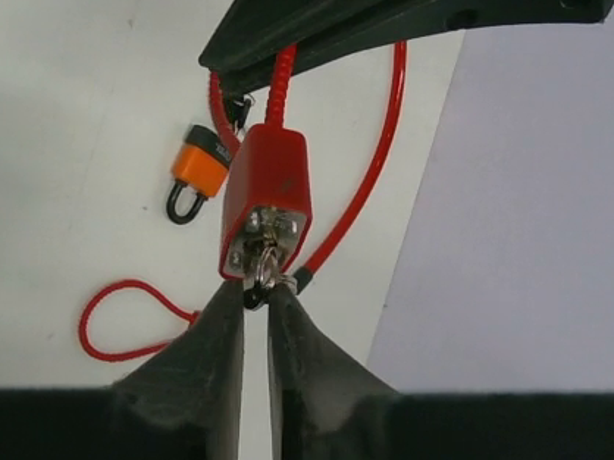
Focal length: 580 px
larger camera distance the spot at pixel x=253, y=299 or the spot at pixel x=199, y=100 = The spot at pixel x=199, y=100.
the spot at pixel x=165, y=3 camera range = 38.9 centimetres.
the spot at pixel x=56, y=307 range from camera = 37.5 centimetres.
